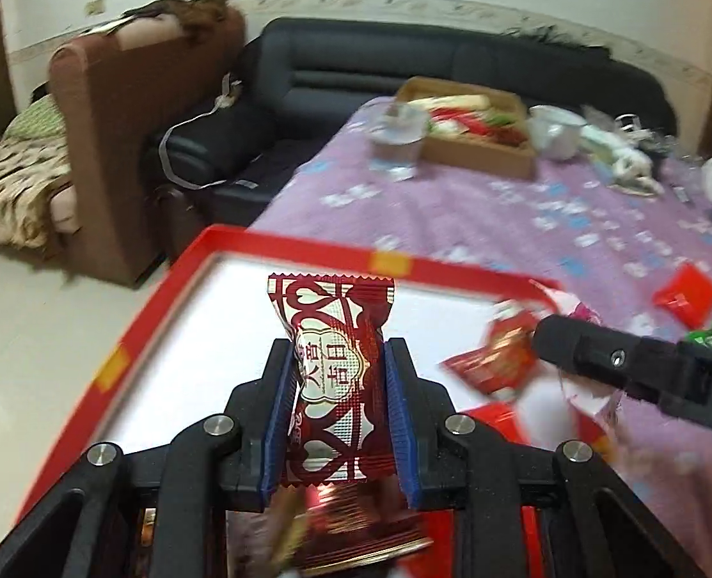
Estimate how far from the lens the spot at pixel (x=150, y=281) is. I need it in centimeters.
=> 134
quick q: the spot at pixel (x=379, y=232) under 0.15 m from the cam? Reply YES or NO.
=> NO
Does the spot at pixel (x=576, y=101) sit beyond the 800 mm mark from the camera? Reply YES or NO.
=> YES
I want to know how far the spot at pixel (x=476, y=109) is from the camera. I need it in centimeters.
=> 59
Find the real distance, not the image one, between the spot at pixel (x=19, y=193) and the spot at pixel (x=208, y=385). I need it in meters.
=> 1.60
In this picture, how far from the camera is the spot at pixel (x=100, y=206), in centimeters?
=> 106
